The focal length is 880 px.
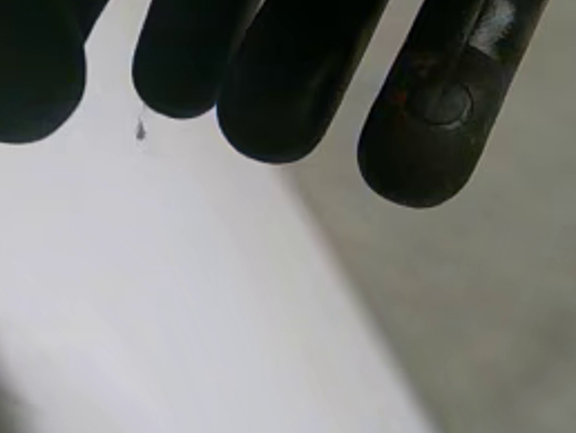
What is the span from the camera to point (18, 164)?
387 mm

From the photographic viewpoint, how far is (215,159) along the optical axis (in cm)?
61.9

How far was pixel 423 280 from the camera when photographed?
0.680 meters

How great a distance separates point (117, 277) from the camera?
400 millimetres

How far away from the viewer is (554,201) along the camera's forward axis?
64.8 cm

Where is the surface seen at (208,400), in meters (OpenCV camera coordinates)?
(-0.037, 0.084, 0.404)

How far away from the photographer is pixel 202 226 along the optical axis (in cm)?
52.3

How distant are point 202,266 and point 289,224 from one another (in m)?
0.188

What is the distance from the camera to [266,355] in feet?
1.600

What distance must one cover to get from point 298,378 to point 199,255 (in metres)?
0.088

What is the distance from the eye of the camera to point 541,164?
65.7cm

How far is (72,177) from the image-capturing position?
1.375 ft

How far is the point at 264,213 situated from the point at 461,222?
14.7 cm

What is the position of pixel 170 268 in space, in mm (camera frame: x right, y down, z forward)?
(-61, 27, 451)

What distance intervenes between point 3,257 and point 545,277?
42.0cm

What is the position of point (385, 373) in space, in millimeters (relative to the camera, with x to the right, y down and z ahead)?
(66, 111, 644)

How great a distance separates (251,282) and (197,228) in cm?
4.8
